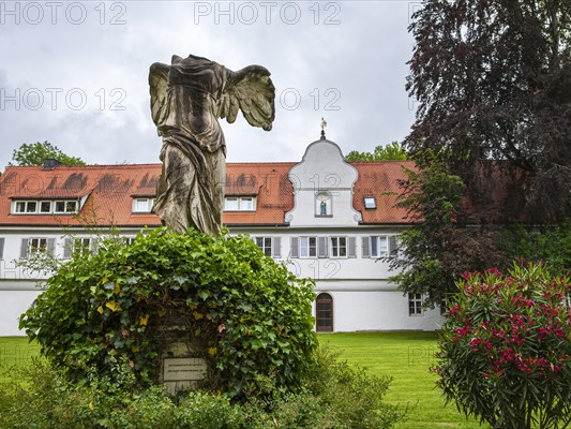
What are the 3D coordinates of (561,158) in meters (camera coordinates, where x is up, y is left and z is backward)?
(2.52, -12.37, -25.37)

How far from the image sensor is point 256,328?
5704mm

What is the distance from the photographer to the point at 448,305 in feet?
23.0

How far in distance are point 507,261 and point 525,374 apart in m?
21.2

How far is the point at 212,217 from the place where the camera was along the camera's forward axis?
7473 millimetres

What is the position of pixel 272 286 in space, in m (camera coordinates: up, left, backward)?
(-0.79, 0.14, -6.23)

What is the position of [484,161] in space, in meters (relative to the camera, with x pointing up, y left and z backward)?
(2.55, -9.57, -27.31)

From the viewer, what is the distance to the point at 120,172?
38.2 metres

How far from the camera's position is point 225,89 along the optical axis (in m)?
8.07

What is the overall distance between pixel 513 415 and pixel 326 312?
91.9 ft

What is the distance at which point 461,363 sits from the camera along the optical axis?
633 centimetres

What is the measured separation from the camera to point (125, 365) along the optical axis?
549 cm

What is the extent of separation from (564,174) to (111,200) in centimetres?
2595

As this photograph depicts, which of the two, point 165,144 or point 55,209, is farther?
point 55,209

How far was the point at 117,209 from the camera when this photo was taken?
117ft

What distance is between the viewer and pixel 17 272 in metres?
35.1

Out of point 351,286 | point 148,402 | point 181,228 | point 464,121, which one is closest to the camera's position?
point 148,402

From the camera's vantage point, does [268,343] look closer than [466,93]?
Yes

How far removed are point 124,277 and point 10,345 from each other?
70.8ft

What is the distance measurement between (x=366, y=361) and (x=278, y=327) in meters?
10.8

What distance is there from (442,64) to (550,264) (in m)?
10.4

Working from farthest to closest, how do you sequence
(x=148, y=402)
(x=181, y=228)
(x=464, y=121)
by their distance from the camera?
(x=464, y=121) > (x=181, y=228) > (x=148, y=402)
